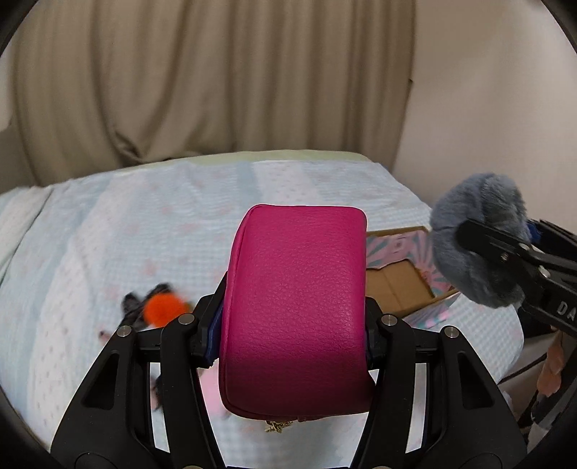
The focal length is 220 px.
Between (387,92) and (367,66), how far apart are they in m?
0.16

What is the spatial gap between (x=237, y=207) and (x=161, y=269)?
0.27m

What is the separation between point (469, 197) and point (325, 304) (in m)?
0.10

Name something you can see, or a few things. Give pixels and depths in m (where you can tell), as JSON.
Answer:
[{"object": "magenta leather pouch", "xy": [296, 310], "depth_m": 0.075}, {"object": "wall", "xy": [487, 90]}, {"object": "orange pompom", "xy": [162, 308], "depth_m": 0.281}, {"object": "dark bow", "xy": [135, 299], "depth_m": 0.310}, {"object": "pale blue patterned cover", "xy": [144, 223], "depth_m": 0.505}]

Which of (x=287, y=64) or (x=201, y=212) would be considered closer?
(x=201, y=212)

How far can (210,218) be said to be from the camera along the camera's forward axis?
55.0cm

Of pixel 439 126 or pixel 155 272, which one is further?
pixel 439 126

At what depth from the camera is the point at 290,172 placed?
2.510 feet

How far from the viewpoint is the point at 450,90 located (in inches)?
23.55

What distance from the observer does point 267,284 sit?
8.2 cm

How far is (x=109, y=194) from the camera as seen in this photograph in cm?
59.1

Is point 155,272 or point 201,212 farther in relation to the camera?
point 201,212

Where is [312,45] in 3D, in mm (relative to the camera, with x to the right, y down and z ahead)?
(103, -750, 726)

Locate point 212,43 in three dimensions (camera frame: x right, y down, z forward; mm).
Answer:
(-291, -685, 613)

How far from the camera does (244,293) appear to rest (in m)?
0.08

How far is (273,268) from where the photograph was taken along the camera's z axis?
0.09 metres

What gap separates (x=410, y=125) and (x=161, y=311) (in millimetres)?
1148

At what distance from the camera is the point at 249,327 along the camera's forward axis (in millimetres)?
72
